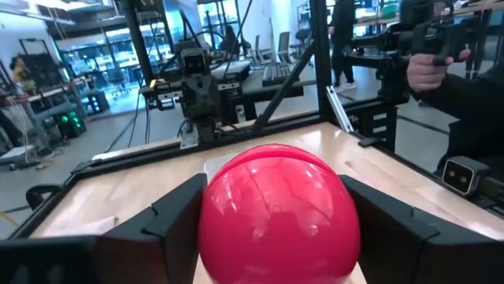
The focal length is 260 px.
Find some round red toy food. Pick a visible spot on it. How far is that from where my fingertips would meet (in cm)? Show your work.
Where the fingertips would meet: at (277, 189), depth ≈ 11.0 cm
Round red toy food: at (279, 233), depth ≈ 6.9 cm
Forward = object depth - fingertip depth = 6.9 - 11.0 = -4.1 cm
Right of the fingertips ≈ -0.3 cm
Down from the fingertips ≈ 0.5 cm
Total distance = √(forward² + right² + down²) = √((-4.1)² + (-0.3)² + 0.5²) = 4.1 cm
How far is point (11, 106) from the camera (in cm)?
336.7
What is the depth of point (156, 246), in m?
0.058
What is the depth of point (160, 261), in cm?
6.0
